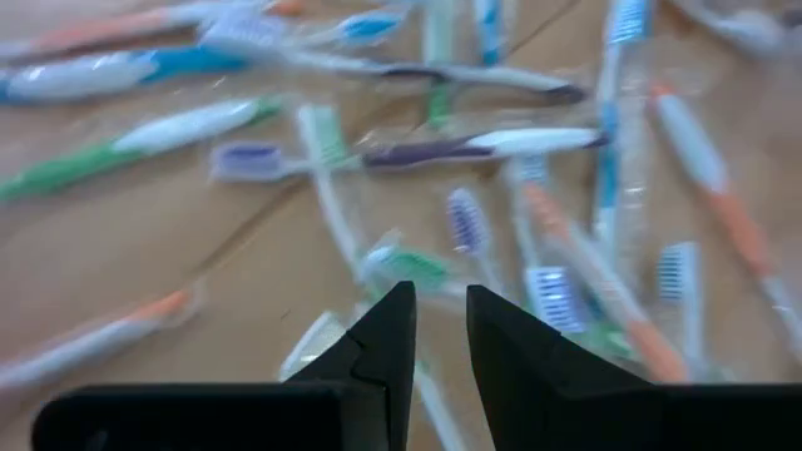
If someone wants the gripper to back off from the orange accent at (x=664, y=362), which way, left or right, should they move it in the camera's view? Left
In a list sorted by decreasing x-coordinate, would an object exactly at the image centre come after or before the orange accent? After
